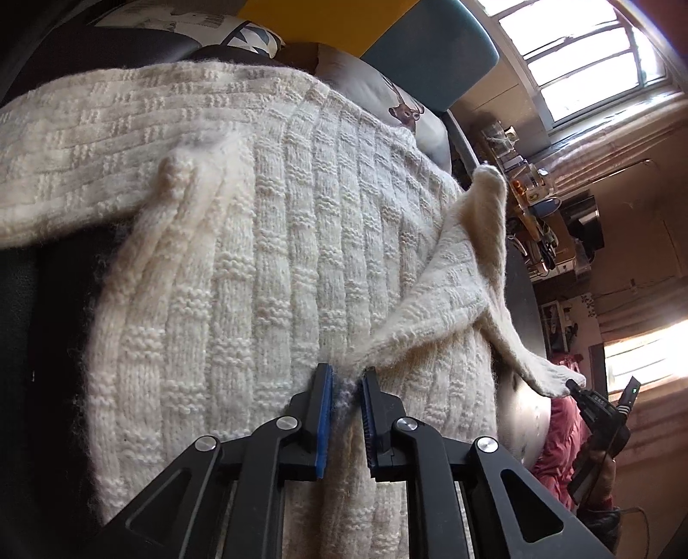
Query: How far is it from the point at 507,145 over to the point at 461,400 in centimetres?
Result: Just about 129.2 cm.
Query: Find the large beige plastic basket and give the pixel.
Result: I don't see a large beige plastic basket.
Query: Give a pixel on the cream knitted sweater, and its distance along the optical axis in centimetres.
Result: 279,280, 11.0 cm
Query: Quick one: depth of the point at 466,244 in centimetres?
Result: 20.1 cm, roughly.
